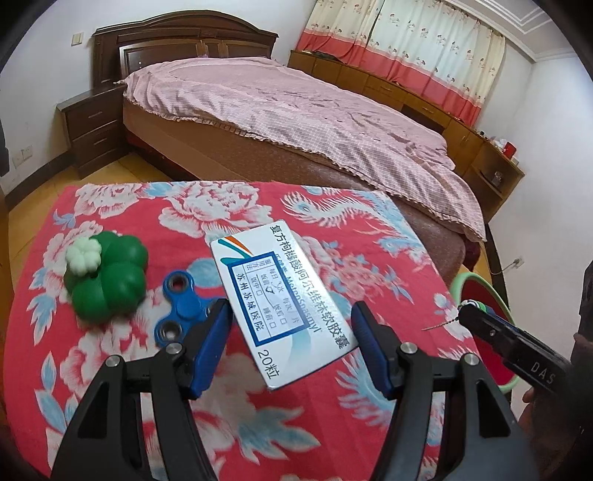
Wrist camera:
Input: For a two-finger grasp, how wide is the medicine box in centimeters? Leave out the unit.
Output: 4.8
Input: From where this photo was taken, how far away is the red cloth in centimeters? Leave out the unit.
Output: 29.7
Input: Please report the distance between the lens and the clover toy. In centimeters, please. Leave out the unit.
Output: 13.8
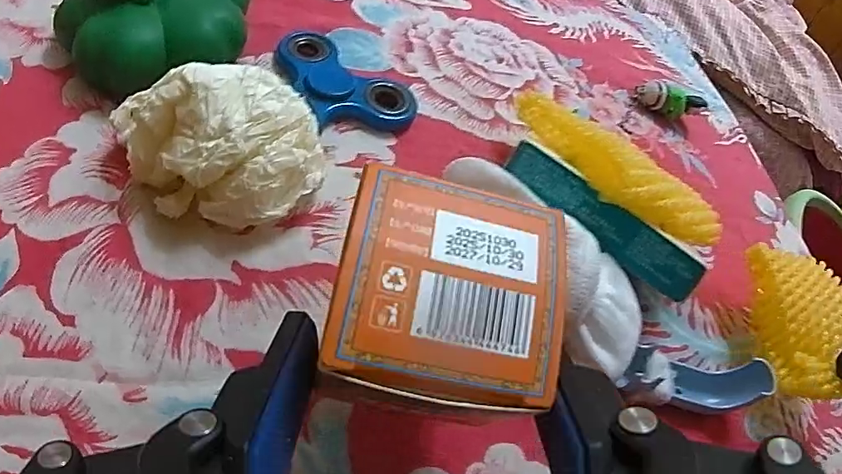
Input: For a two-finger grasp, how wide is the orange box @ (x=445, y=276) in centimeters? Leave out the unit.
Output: 4.4
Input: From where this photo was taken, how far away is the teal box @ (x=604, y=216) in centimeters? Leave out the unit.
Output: 17.7
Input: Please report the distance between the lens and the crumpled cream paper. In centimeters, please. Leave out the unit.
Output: 14.6
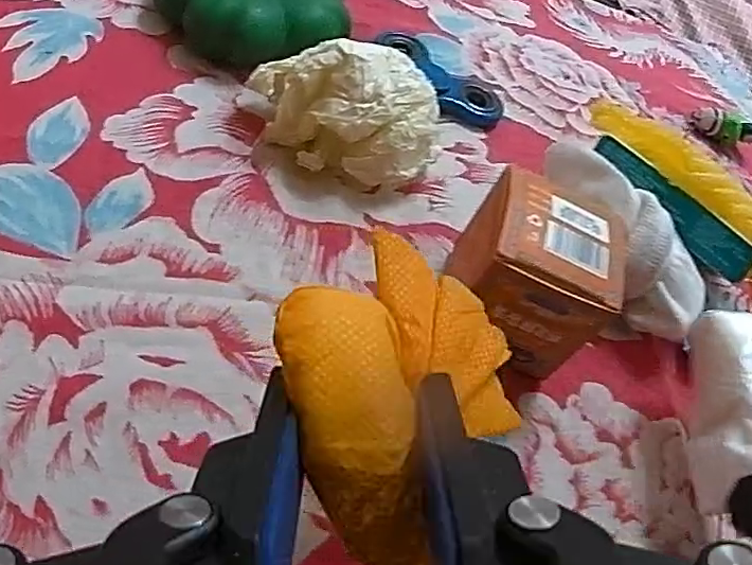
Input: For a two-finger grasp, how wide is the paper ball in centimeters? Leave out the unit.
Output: 5.2
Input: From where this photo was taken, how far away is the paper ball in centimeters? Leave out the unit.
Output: 23.1
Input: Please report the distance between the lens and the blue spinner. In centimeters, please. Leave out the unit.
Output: 30.4
